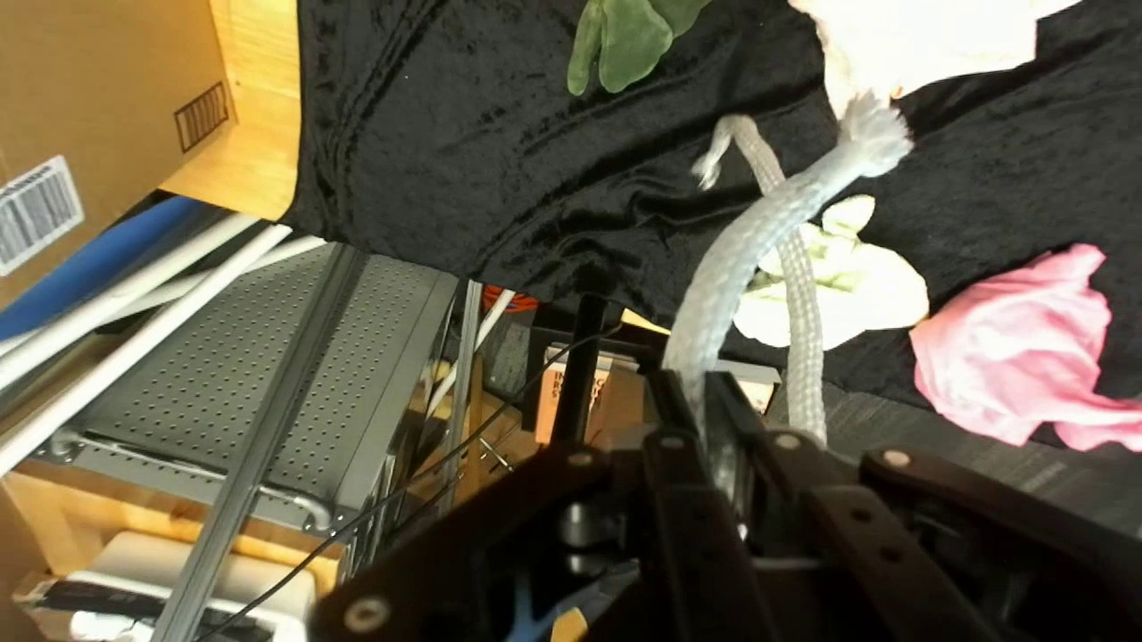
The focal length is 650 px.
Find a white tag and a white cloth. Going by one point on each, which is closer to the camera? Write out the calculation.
White tag: pixel (41, 210), depth: about 42.9 cm
White cloth: pixel (870, 286), depth: about 57.8 cm
Comparison: 42.9 < 57.8
Closer to the camera: white tag
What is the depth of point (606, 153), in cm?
60.5
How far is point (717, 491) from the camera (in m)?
0.104
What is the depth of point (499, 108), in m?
0.591
